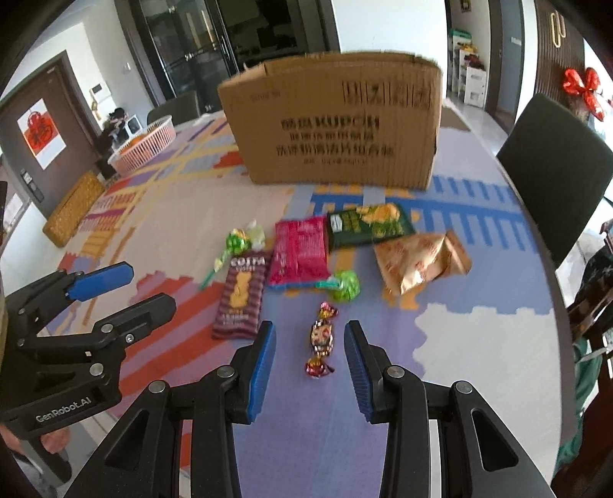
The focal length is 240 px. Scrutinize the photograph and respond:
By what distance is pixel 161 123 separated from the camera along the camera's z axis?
0.572 m

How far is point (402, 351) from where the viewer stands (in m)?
0.159

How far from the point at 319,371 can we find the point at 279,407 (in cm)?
4.2

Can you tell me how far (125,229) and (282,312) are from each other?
362 millimetres

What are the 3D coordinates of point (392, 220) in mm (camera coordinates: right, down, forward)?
(80, -43, 219)

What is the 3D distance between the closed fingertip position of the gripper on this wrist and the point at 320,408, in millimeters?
69

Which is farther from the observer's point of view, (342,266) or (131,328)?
(342,266)

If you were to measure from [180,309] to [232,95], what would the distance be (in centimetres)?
23.1

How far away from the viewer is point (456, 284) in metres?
0.179

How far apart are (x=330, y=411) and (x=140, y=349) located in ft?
0.669

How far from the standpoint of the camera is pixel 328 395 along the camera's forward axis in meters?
0.151

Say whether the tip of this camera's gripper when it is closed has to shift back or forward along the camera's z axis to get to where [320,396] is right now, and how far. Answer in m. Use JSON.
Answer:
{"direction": "forward", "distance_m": 0.022}

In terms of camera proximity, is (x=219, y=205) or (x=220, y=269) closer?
(x=220, y=269)

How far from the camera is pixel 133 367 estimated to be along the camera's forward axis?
0.183 m

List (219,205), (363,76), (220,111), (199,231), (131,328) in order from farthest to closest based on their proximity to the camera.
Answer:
(220,111)
(219,205)
(199,231)
(363,76)
(131,328)

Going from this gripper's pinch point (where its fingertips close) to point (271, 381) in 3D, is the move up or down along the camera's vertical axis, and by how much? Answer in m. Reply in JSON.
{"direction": "down", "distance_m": 0.054}

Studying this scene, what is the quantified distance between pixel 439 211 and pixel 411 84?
0.456 ft

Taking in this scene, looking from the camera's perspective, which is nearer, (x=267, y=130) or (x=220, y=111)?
(x=267, y=130)

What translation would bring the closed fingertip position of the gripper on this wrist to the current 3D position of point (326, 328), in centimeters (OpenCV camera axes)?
(1.1, 0.9, 3.3)

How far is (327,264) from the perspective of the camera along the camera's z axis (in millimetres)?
215

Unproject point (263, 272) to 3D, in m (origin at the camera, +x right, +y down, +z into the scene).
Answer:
(-0.043, 0.008, 0.213)

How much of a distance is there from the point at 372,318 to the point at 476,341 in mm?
91

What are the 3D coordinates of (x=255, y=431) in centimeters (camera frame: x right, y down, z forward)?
(-4.1, 12.6, 14.1)

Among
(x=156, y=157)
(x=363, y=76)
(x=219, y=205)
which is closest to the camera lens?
(x=363, y=76)

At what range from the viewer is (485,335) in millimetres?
148

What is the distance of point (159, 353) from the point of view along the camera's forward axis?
189mm

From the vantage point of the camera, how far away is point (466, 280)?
17.9cm
